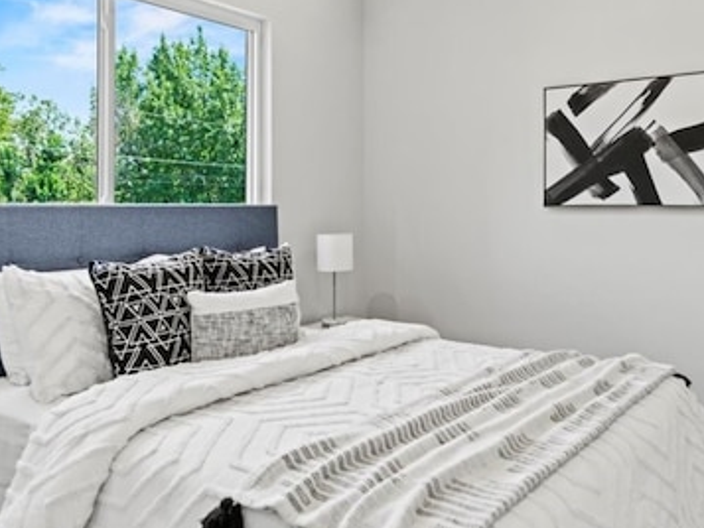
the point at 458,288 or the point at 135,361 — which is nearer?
the point at 135,361

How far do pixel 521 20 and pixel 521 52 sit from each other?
0.56 ft

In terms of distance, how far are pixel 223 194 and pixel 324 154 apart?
716 mm

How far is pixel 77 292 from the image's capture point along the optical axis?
263 cm

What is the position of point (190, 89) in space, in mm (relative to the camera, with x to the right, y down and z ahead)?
(-808, -879, 3722)

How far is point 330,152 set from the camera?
170 inches

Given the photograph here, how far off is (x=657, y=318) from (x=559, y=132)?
105 cm

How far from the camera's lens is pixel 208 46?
3768 mm

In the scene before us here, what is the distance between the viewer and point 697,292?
340 cm

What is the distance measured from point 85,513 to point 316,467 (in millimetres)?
625

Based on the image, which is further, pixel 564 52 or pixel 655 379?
pixel 564 52

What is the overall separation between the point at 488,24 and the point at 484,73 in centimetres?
27

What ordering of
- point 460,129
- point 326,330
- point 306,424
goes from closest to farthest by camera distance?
point 306,424 → point 326,330 → point 460,129

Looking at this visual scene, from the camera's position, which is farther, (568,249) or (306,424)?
(568,249)

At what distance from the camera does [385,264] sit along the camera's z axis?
14.7 ft

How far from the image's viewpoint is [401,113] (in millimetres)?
4378

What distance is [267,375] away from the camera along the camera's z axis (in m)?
2.36

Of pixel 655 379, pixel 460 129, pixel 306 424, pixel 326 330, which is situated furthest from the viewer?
pixel 460 129

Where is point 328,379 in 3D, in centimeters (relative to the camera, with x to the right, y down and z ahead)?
(-8, 38, 247)

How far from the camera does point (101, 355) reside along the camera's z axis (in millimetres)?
2558

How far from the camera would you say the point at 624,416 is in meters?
2.07

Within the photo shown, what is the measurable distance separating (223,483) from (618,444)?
3.26 feet

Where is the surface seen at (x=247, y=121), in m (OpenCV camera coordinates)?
(-0.56, -0.77, 3.99)
